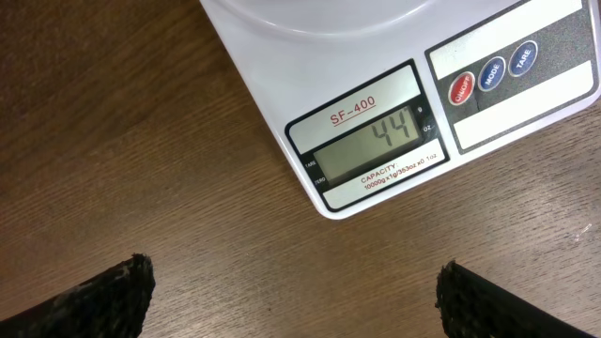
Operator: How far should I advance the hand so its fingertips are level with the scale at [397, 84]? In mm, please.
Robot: 75 mm.
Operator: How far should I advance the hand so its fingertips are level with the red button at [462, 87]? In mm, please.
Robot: 76 mm.
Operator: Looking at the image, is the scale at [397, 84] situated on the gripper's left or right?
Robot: Right.
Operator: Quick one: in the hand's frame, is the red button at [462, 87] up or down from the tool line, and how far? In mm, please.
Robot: Up by 44 mm.
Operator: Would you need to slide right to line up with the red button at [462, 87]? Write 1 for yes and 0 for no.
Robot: 1
